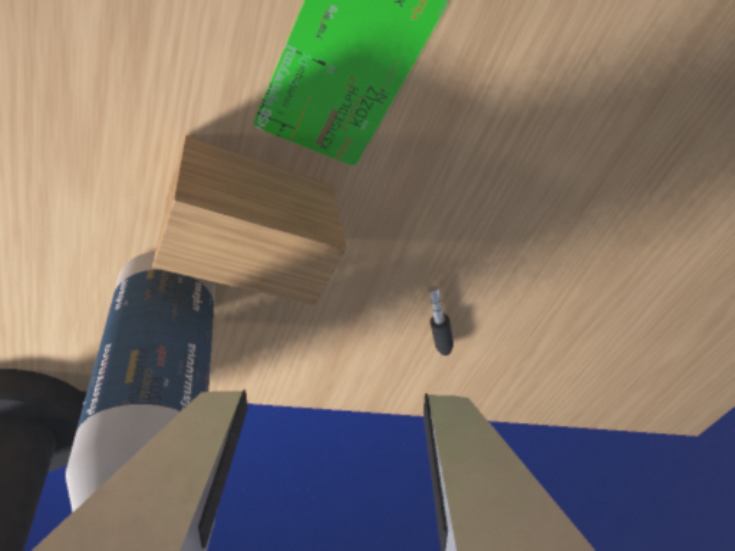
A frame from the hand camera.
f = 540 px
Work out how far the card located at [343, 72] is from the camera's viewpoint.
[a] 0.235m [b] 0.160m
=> a
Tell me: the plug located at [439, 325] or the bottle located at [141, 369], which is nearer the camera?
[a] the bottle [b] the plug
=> a
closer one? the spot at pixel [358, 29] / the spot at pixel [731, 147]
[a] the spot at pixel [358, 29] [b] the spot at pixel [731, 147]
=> a
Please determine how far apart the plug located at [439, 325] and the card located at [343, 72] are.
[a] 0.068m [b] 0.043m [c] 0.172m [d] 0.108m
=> c
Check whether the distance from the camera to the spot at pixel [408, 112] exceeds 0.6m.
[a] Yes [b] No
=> b
